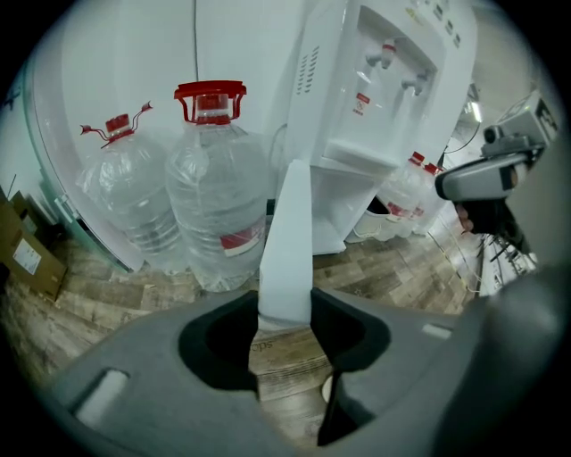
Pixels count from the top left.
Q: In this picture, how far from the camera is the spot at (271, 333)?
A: Around 358 millimetres.
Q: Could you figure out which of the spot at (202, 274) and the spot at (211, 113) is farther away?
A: The spot at (202, 274) sits farther back.
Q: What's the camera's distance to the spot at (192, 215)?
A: 241 millimetres, roughly.
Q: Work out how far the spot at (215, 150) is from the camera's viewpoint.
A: Close to 190 millimetres.
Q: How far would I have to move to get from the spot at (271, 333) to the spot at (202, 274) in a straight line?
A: They're about 293 millimetres apart.
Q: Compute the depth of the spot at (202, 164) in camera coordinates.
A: It's about 184 millimetres away.
